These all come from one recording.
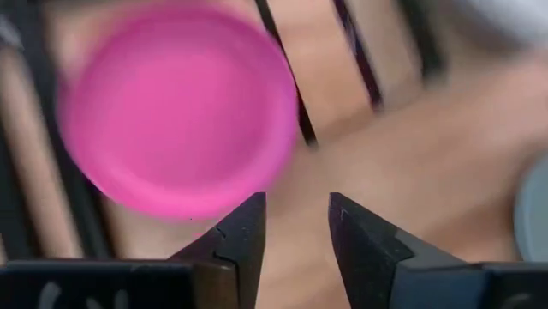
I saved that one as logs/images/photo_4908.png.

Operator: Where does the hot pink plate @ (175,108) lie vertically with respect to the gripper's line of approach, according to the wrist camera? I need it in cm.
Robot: up: 0.9
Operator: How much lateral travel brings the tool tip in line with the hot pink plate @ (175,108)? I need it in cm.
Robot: left: 10.5
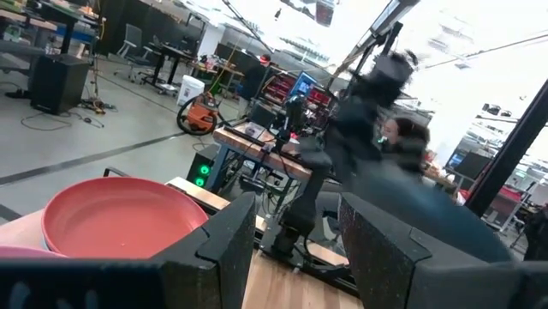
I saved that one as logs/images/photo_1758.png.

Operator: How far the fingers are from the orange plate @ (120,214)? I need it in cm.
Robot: 35.6
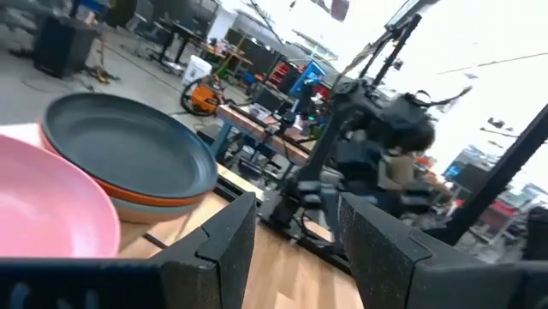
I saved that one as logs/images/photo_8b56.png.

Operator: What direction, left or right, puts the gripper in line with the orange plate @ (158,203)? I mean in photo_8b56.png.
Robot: left
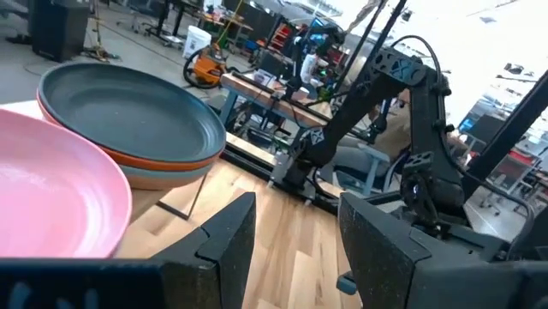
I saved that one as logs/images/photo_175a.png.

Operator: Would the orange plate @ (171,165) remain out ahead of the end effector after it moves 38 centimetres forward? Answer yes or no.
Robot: No
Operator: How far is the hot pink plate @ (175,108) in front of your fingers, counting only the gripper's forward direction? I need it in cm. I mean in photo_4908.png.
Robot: 16.4
